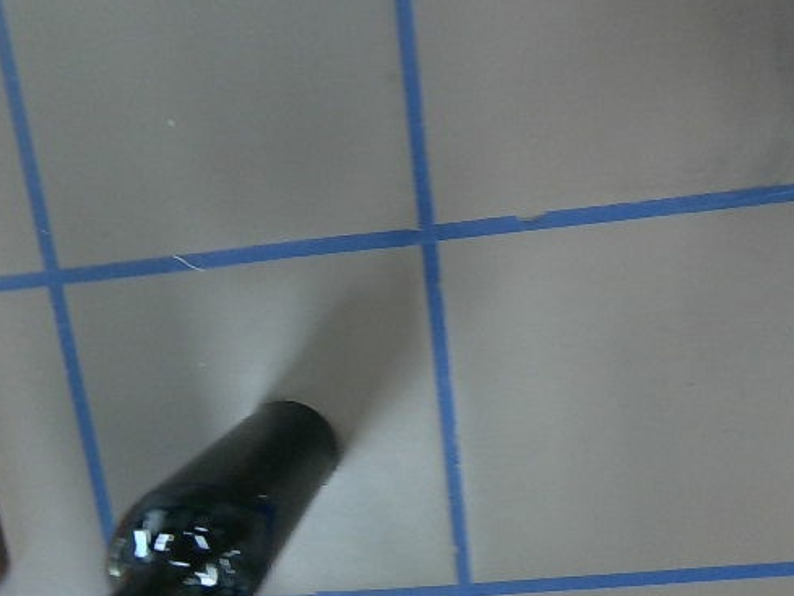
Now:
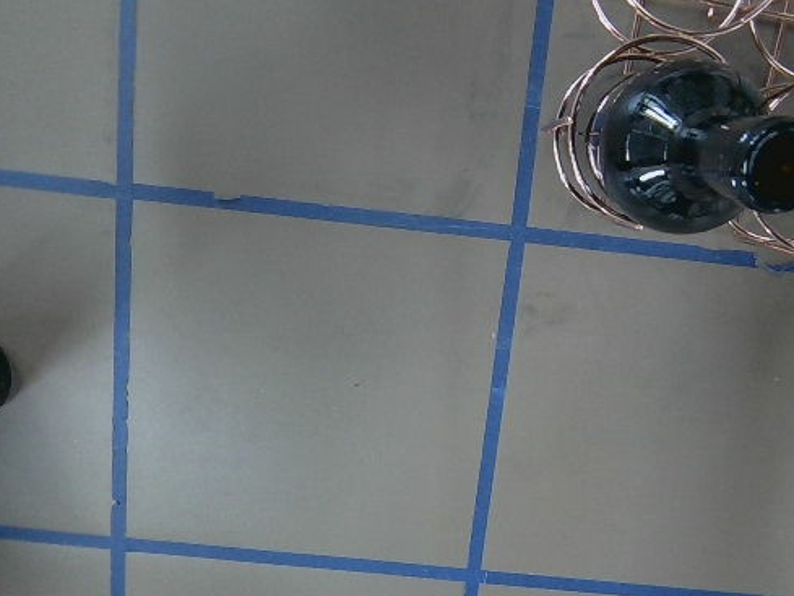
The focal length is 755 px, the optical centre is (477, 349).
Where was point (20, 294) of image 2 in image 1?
[336, 358]
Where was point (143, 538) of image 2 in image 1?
[489, 581]
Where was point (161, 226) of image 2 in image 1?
[468, 261]
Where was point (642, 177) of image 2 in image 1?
out of view
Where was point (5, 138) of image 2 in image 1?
[301, 205]
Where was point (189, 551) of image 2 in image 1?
[537, 587]
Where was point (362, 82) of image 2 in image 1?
[656, 62]
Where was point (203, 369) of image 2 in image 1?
[528, 398]
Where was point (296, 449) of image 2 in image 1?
[634, 463]
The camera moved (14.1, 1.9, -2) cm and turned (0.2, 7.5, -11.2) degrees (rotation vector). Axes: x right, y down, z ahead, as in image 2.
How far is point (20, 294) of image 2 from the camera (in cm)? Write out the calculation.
Same point in image 1: (336, 358)
Lens distortion: small
Corrected for the turn = (336, 358) rotated by (-0.2, -7.5, 11.2) degrees = (232, 323)
Parallax in x = 232 - 20 = 212 px
Pixels from centre = 232 - 477 = -245 px
Depth = (focal length * move right - pixels from centre * move ahead) / parallax = (755 * 14.1 - (-245) * (-2)) / 212 = (10645.5 - 490) / 212 = 10155.5 / 212 = 47.9 cm
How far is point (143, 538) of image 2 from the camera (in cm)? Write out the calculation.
Same point in image 1: (489, 581)
Lens distortion: small
Corrected for the turn = (489, 581) rotated by (-0.2, -7.5, 11.2) degrees = (344, 574)
Parallax in x = 344 - 143 = 201 px
Pixels from centre = 344 - 477 = -133 px
Depth = (focal length * move right - pixels from centre * move ahead) / parallax = (755 * 14.1 - (-133) * (-2)) / 201 = (10645.5 - 266) / 201 = 10379.5 / 201 = 51.6 cm
